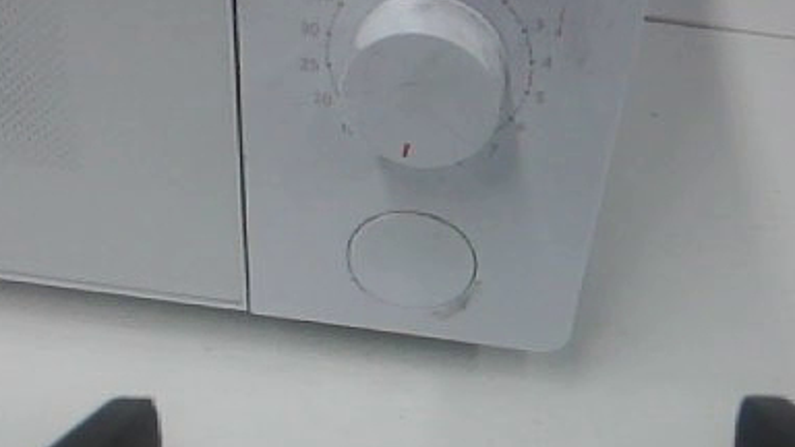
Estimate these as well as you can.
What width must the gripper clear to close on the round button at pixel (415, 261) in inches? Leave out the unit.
1.4
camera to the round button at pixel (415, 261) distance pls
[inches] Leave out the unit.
11.0
